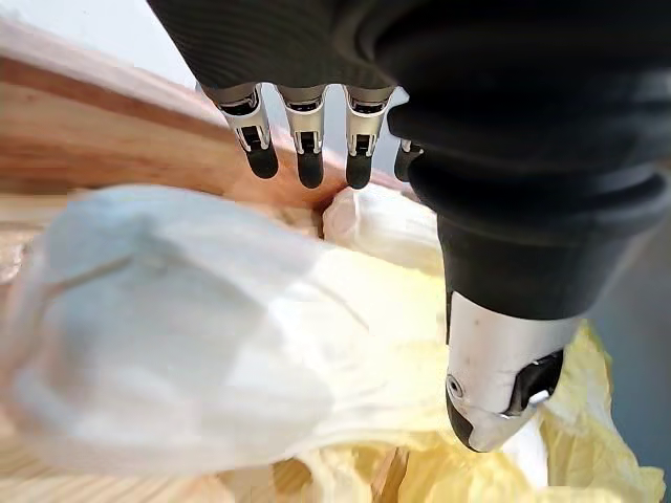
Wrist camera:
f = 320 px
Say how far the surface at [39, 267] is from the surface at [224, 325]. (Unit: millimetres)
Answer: Approx. 71 mm.
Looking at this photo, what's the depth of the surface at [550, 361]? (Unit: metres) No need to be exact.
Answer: Approx. 0.07 m.
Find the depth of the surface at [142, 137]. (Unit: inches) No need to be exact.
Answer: Approx. 5 in.
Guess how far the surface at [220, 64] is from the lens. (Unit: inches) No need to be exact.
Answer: Approx. 3 in.
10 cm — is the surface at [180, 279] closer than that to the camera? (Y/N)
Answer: N.
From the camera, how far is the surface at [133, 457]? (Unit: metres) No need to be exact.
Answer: Approx. 0.11 m.
